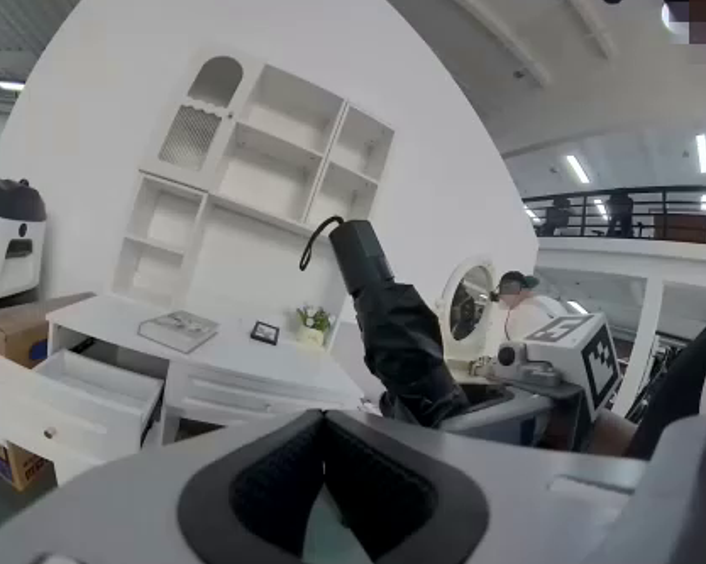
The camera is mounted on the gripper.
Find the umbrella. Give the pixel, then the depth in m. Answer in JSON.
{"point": [397, 334], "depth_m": 0.16}
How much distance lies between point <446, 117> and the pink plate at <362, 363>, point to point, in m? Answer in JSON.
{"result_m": null}
